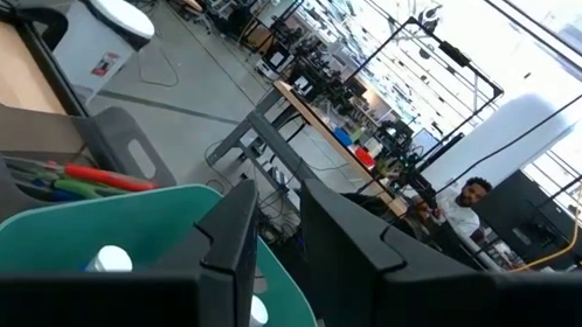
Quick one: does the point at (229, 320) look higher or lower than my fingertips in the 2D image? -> In the 2D image, the point at (229, 320) appears lower than the fingertips.
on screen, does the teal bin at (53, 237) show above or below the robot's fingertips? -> The teal bin at (53, 237) appears below the robot's fingertips in the photo.
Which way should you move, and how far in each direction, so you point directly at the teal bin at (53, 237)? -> Move 5.2 inches to the left and 3.8 inches down.
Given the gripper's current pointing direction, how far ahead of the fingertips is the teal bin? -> Approx. 4.3 inches.
